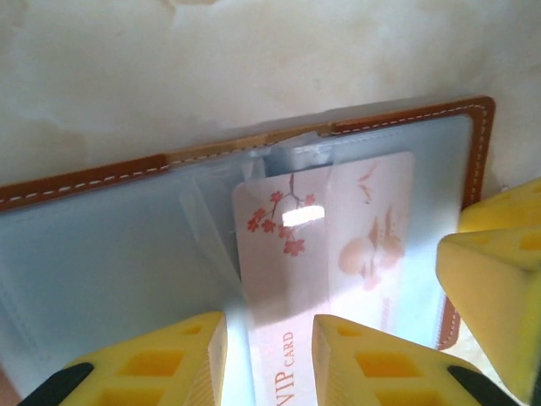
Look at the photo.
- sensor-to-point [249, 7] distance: 7.6 cm.
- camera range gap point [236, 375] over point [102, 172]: 2.6 cm.
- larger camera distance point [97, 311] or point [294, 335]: Point [294, 335].
